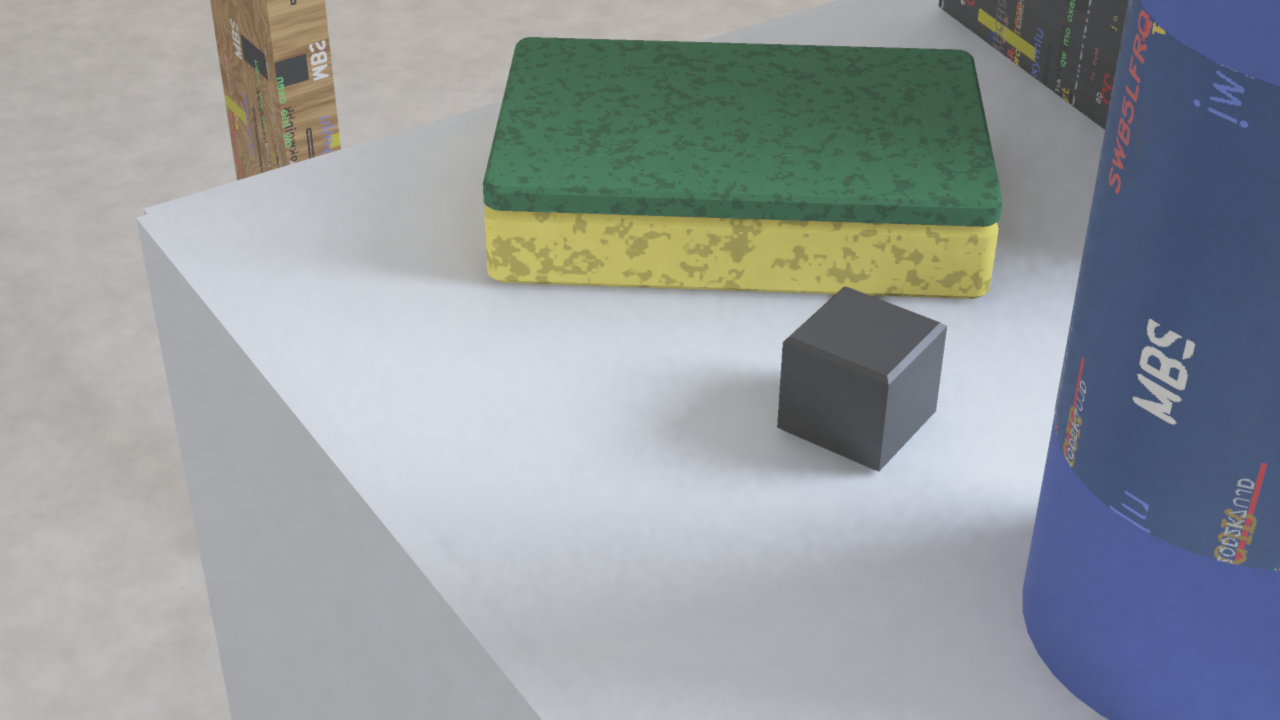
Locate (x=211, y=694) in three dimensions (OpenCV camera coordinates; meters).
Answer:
(-0.460, 0.359, 1.943)

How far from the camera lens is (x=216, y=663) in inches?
77.92

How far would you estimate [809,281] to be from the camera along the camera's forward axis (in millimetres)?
383

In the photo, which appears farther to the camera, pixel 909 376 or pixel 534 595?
pixel 909 376

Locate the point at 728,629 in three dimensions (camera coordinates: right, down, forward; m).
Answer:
(0.015, 0.046, 0.306)

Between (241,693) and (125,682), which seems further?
(125,682)

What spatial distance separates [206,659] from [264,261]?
167.3cm

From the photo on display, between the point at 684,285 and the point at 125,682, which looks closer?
the point at 684,285

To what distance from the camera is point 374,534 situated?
333 millimetres

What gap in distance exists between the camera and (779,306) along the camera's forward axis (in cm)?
38.3

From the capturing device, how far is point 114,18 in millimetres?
3240

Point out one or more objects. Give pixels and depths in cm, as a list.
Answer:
- block [860, 377]: 32.9 cm

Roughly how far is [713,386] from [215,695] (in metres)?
1.69

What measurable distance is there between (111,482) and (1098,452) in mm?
2083

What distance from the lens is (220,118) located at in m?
2.95

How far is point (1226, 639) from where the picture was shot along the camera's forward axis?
0.886ft

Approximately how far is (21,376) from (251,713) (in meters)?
2.04

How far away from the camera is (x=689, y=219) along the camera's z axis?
1.235 feet
